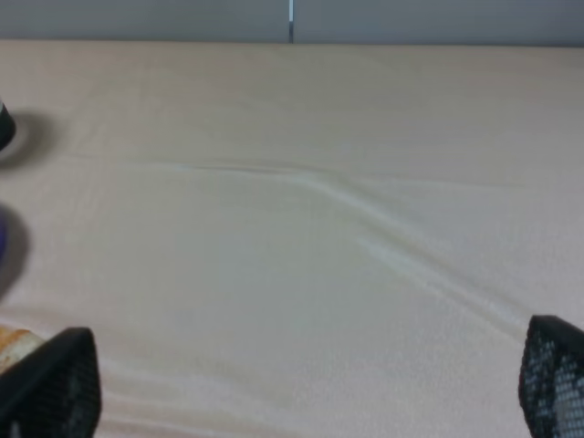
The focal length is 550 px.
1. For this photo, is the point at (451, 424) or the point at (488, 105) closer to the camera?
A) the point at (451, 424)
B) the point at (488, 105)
A) the point at (451, 424)
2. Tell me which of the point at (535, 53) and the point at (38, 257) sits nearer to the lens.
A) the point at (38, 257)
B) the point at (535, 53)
A) the point at (38, 257)
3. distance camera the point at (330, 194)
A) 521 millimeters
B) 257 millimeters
A) 521 millimeters
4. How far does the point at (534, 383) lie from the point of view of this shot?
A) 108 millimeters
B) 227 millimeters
A) 108 millimeters
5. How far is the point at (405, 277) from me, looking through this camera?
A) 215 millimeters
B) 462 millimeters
B) 462 millimeters
